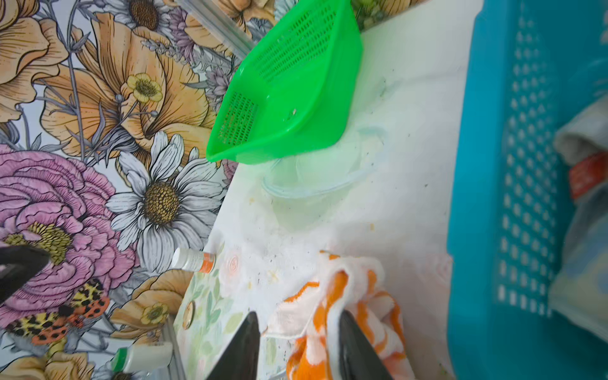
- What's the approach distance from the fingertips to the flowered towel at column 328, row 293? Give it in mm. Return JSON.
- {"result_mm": 57}
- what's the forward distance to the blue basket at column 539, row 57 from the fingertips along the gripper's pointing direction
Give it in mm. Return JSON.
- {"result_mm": 97}
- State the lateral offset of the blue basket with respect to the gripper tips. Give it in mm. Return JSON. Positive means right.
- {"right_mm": 156}
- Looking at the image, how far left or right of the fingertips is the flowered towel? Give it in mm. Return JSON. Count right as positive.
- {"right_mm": 25}
